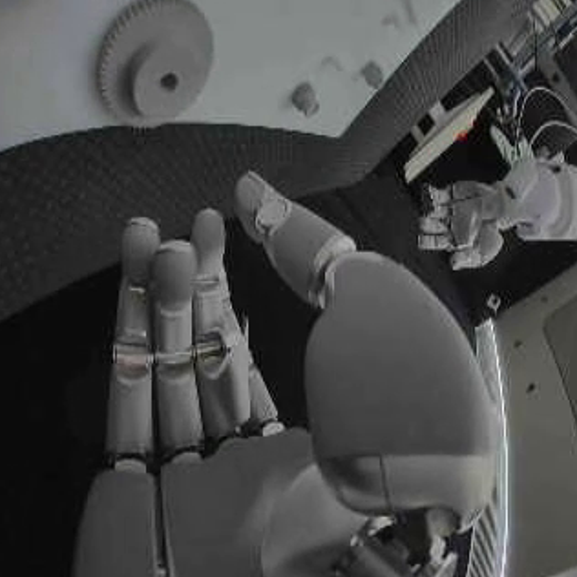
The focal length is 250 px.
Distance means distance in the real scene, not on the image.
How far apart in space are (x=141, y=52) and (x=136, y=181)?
0.095 metres

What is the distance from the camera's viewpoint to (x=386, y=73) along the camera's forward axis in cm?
26.1

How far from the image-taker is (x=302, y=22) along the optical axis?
0.132 metres

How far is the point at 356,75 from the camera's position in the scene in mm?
229

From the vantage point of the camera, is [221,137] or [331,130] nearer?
[221,137]

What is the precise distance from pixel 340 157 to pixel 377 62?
0.222 m

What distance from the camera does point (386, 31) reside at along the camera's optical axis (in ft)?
0.603

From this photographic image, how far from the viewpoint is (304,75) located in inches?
7.26

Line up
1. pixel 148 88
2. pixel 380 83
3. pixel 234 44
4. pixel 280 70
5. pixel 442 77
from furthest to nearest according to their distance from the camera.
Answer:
pixel 442 77, pixel 380 83, pixel 280 70, pixel 234 44, pixel 148 88

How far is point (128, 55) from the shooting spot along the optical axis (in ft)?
0.262

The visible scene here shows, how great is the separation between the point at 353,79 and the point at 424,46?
0.149 m

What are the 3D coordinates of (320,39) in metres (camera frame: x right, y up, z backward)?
(0.026, 0.158, -0.155)

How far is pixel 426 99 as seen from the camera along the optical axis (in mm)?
462

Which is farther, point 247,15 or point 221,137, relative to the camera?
point 221,137

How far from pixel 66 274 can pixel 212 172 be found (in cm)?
15.8

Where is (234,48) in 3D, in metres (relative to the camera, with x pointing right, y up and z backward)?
(-0.033, 0.119, -0.122)

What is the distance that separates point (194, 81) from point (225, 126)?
7.8 cm

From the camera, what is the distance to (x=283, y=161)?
1.020ft

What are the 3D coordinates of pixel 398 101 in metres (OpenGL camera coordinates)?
(0.206, 0.279, -0.381)

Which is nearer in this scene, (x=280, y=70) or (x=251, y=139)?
(x=280, y=70)

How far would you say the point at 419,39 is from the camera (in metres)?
0.223

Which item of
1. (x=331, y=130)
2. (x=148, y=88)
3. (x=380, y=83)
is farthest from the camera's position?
(x=331, y=130)

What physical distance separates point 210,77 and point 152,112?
0.163ft
